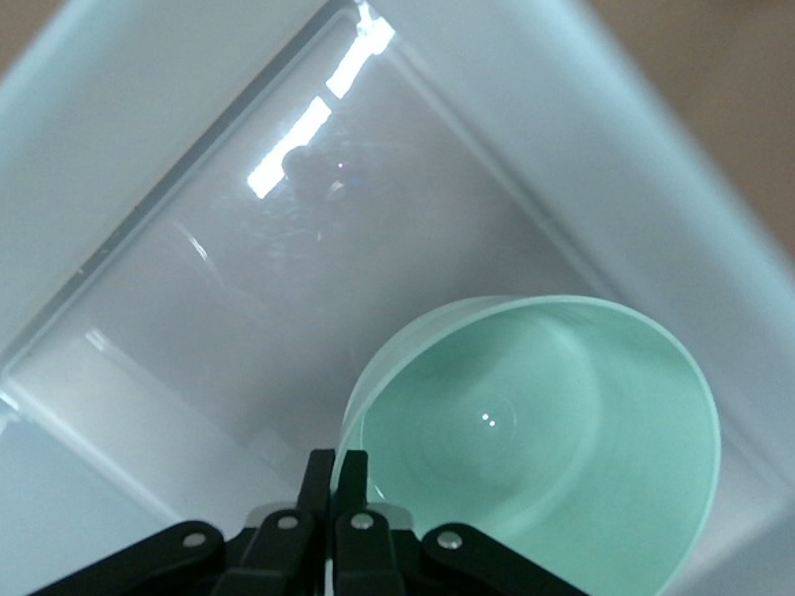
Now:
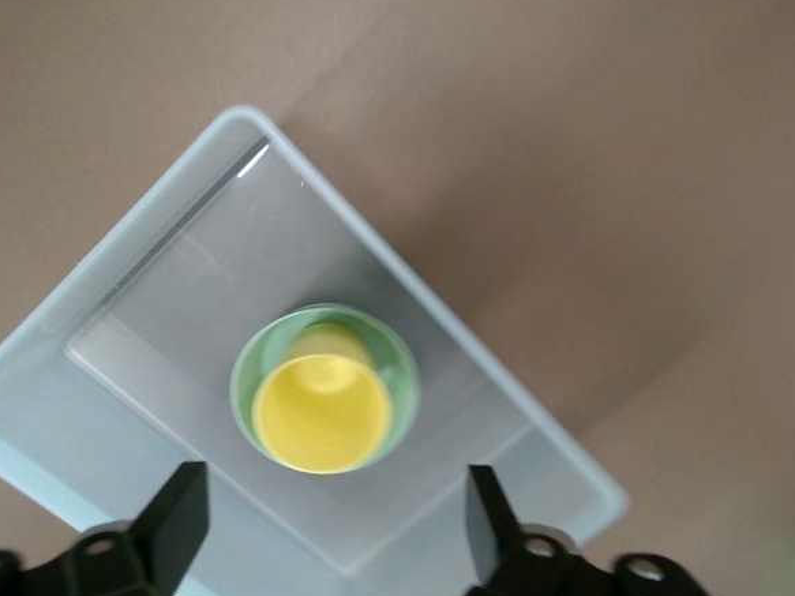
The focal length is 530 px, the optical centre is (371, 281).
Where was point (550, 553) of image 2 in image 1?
on the gripper
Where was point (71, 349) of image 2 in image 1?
[7, 379]
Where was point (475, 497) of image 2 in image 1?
on the gripper
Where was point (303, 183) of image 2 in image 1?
[399, 89]
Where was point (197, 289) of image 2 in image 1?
[214, 278]
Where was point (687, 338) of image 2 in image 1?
out of view
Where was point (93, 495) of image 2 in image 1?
out of view
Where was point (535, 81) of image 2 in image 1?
out of view
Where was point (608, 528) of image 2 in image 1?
out of view
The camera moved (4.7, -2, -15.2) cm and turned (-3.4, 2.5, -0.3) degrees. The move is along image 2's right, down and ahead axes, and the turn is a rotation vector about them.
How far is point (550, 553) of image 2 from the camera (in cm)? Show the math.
Match in image 1: it moves with the camera, so can't triangulate
Depth by eye ≈ 10.6 cm
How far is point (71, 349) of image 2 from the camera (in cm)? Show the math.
Match in image 1: (7, 379)
Lens distortion: small
Without the rotation = (7, 379) rotated by (3.4, -2.5, 0.3) degrees = (-25, 347)
Disparity in x = -25 − 71 = -96 px
Pixels from centre = -25 − 371 = -396 px
Depth = (focal length × move right − pixels from centre × move ahead) / disparity = (530 × 4.7 − (-396) × (-15.2)) / (-96) = (2491 − 6019.2) / (-96) = -3528.2 / (-96) = 36.8 cm
